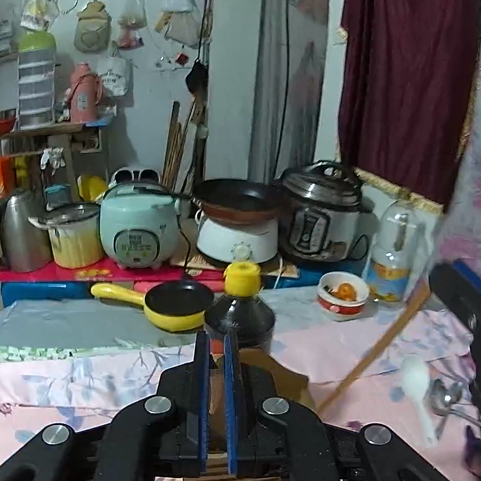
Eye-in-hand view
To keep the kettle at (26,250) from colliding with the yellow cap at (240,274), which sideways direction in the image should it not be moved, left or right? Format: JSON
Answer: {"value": "right"}
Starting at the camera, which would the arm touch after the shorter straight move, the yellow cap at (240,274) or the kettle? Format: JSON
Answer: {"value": "the yellow cap"}
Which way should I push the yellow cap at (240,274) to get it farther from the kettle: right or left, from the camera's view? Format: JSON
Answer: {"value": "right"}
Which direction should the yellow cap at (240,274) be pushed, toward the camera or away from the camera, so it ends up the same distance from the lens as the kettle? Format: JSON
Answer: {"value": "away from the camera"}
